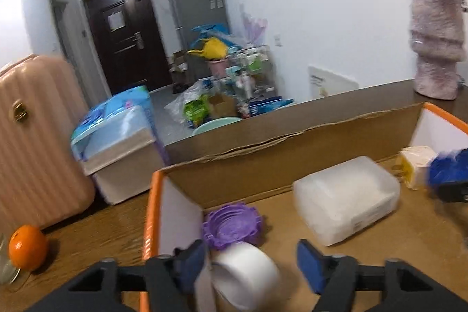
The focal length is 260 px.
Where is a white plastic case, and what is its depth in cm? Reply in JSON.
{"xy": [347, 200], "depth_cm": 20.0}
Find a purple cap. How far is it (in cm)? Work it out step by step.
Position in the image: (232, 224)
Endpoints: (202, 231), (263, 220)
Apparent size = √((263 − 202)² + (231 − 220)²) = 62 px
True size ≈ 5.6 cm
Depth = focal length × true size ÷ apparent size = 260 × 5.6 ÷ 62 = 23.5 cm
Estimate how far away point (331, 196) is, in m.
0.204
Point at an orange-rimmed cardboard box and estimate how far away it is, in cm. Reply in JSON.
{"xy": [287, 159], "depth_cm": 25.5}
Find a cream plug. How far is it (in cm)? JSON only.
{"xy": [414, 166], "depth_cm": 22.5}
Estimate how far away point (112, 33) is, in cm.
317.1
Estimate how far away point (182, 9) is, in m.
2.128
